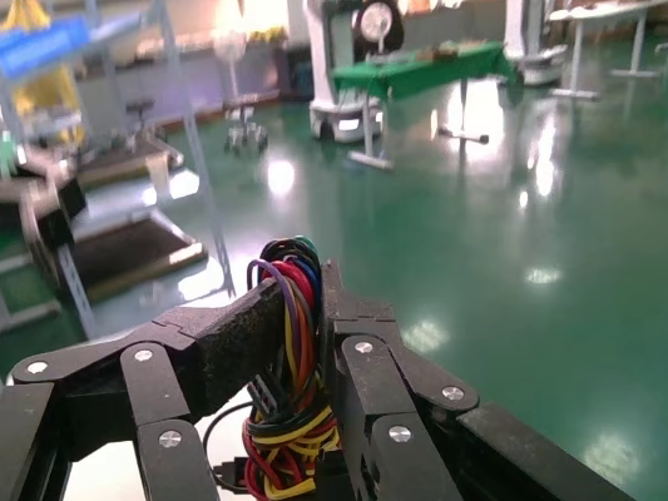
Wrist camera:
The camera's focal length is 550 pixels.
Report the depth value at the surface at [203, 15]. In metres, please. 5.87 m or so.
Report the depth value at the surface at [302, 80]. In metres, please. 6.40 m or so.
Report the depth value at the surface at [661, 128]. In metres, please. 4.22 m or so.
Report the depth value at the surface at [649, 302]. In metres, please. 2.31 m or so.
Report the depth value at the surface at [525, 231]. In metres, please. 2.98 m or so.
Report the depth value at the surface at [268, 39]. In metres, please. 6.20 m or so.
